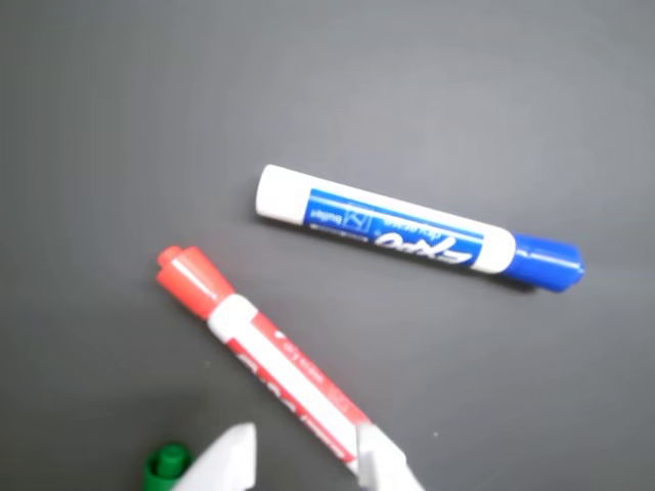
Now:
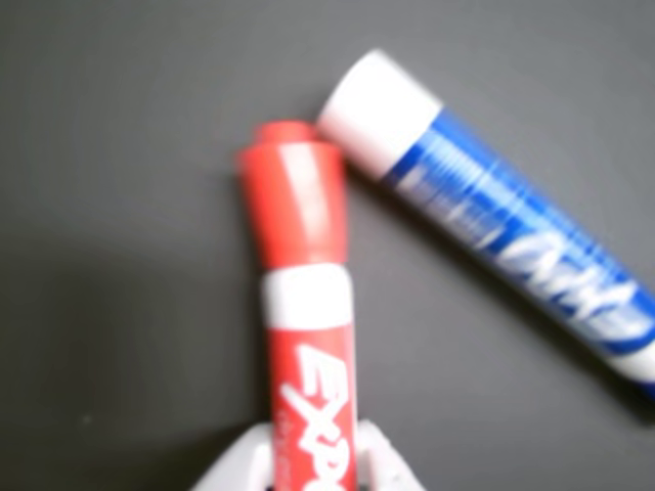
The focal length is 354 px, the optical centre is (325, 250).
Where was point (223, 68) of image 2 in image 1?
[224, 158]
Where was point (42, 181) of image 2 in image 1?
[150, 248]
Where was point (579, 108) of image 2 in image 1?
[442, 112]
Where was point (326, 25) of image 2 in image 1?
[273, 114]
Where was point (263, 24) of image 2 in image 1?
[238, 126]
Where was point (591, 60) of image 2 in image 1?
[443, 78]
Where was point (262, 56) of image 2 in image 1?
[243, 145]
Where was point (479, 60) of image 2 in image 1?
[369, 105]
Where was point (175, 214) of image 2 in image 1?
[222, 246]
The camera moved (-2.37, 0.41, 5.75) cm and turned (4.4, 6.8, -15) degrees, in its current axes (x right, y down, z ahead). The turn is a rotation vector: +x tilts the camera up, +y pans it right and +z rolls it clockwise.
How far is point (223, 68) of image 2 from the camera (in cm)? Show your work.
Same point in image 1: (224, 158)
Lens distortion: small
Without the rotation = (224, 158) rotated by (-4.4, -6.8, 15) degrees = (205, 155)
Shift in y = 155 - 68 = 87 px
Pixels from centre = 155 - 250 = -95 px
Depth = (focal length · move down - pixels from centre · move ahead) / shift = (354 · 0.41 - (-95) · 5.75) / 87 = (145.14 - (-546.25)) / 87 = 691.39 / 87 = 7.9 cm
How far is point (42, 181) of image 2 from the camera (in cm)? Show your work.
Same point in image 1: (150, 248)
Lens distortion: small
Without the rotation = (150, 248) rotated by (-4.4, -6.8, 15) degrees = (99, 222)
Shift in x = 99 - 42 = 57 px
Pixels from centre = 99 - 325 = -226 px
Depth = (focal length · move right - pixels from centre · move ahead) / shift = (354 · (-2.37) - (-226) · 5.75) / 57 = (-838.98 - (-1299.5)) / 57 = 460.52 / 57 = 8.1 cm
